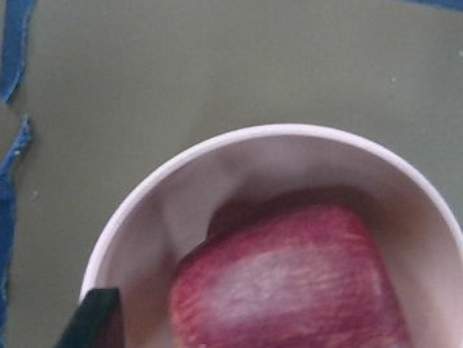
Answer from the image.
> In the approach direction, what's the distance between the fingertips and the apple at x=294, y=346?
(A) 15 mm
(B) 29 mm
(A) 15 mm
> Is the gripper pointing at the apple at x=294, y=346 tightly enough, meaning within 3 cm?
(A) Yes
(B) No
(A) Yes
